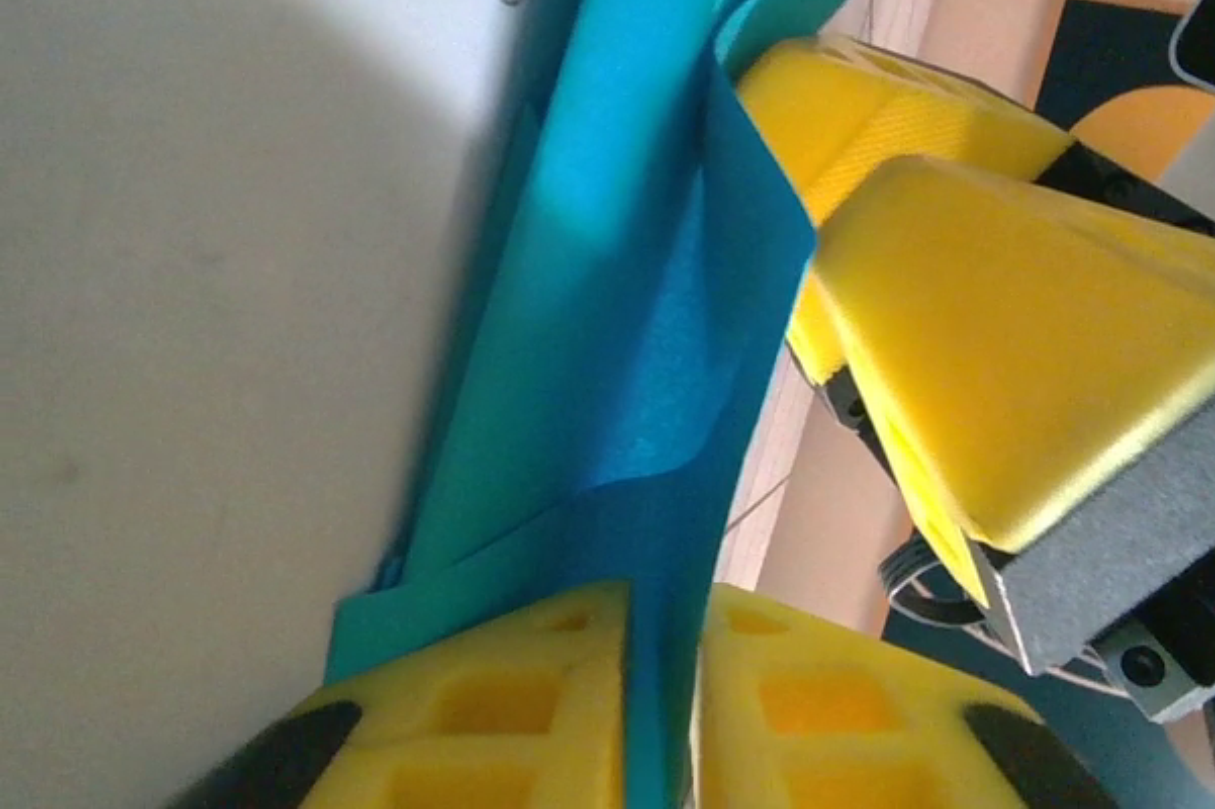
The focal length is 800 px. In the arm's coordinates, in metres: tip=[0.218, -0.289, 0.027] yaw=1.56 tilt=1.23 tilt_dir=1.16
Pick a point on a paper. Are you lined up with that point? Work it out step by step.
Paper: pixel (607, 243)
Going straight down, the gripper lands at: (501, 560)
Gap right in the image: about 0.018 m
Gap up in the image: about 0.040 m
Image right, in the arm's axes = (cos(yaw), sin(yaw)) = (cos(1.56), sin(1.56)) = (0.011, 1.000)
Image up, in the arm's axes = (-sin(yaw), cos(yaw)) = (-1.000, 0.011)
Move = gap right * image right + gap up * image up = 0.018 * (0.011, 1.000) + 0.040 * (-1.000, 0.011) = (-0.040, 0.018) m
Goal = tip + move = (0.218, -0.289) + (-0.040, 0.018) = (0.178, -0.271) m
Distance to move = sqrt((-0.040)^2 + 0.018^2) = 0.044 m
Lined up (within 0.02 m)? 0.044 >= 0.02, so no
